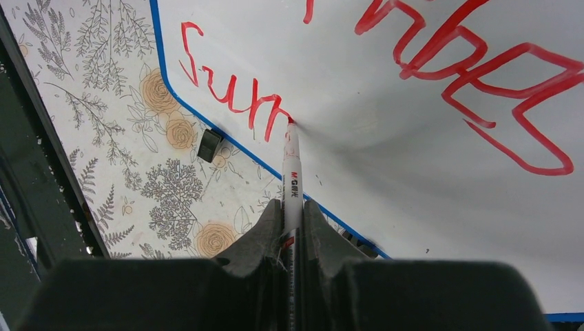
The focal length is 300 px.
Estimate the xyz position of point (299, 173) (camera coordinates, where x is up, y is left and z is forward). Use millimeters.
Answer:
(-2, -2, 146)

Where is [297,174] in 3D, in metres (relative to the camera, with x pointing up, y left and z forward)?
(-0.002, -0.001, 0.145)

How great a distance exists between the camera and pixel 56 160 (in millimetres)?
283

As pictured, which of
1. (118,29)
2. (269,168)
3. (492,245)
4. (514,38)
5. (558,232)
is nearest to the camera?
(514,38)

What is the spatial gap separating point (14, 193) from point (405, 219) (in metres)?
0.361

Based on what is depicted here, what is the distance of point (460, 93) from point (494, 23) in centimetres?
2.7

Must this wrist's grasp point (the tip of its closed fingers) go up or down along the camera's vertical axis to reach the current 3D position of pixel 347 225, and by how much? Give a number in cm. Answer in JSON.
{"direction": "down", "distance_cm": 2.5}

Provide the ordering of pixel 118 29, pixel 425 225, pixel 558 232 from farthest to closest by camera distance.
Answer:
1. pixel 118 29
2. pixel 425 225
3. pixel 558 232

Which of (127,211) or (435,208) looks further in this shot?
(127,211)

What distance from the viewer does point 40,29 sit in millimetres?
269

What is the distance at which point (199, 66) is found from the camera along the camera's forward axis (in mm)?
196

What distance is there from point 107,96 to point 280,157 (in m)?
0.180

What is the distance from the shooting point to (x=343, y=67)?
13.5 centimetres

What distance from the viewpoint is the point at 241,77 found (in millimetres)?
180

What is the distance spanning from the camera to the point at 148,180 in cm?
27.7

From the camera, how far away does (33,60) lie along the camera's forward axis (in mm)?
273

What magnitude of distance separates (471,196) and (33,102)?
0.368 meters

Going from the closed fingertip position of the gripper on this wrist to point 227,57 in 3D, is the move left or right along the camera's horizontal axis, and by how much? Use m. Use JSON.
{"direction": "left", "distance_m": 0.039}

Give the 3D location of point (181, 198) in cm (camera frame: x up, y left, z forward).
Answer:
(-2.7, 10.5, 27.6)

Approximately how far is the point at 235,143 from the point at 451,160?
6.23 inches

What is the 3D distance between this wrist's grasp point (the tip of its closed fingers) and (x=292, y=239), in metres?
0.031

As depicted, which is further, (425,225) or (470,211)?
(425,225)

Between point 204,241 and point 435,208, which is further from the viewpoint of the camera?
point 204,241

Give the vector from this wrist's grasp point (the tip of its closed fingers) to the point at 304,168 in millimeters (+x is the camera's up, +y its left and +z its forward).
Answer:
(19, -8, 60)

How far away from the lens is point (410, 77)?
0.396 ft

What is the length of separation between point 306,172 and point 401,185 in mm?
69

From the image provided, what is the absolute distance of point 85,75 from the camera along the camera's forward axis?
270 millimetres
